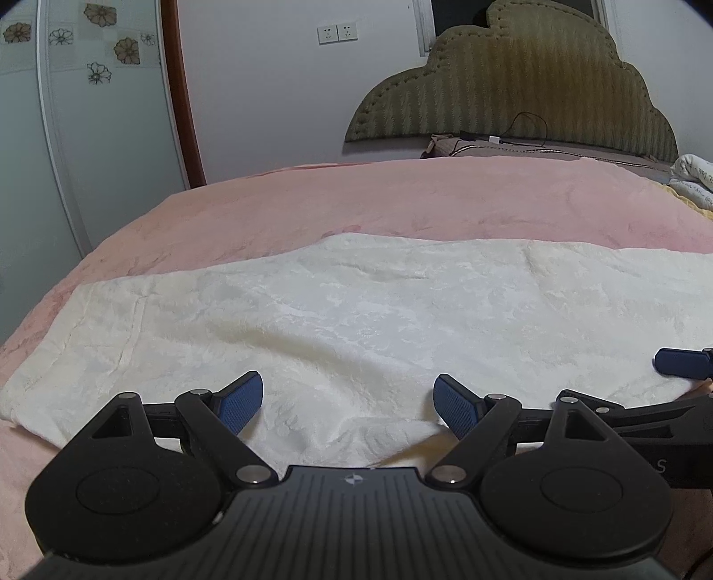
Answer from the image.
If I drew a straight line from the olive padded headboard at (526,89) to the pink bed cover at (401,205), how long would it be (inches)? 53.0 inches
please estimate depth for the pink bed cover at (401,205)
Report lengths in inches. 18.7 inches
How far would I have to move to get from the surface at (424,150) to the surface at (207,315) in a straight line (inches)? 57.5 inches
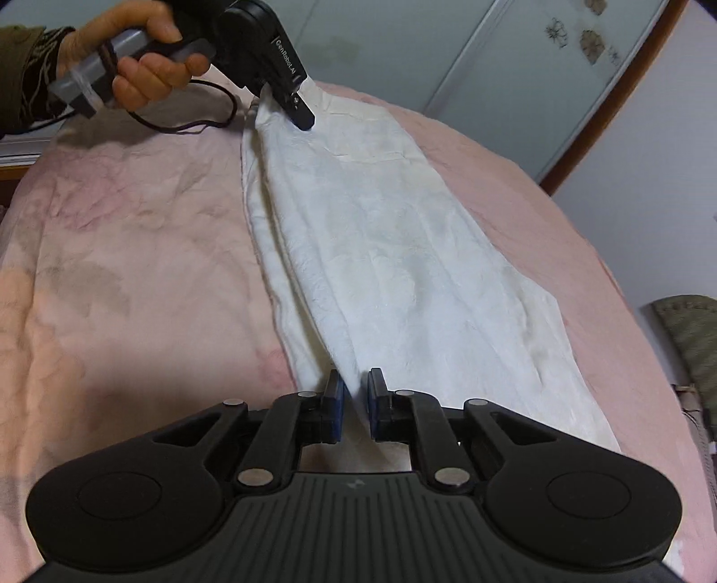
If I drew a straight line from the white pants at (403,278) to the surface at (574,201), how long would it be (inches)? 63.8 inches
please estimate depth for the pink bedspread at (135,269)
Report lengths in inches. 5.9 inches
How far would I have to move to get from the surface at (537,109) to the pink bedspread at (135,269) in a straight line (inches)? 58.2 inches
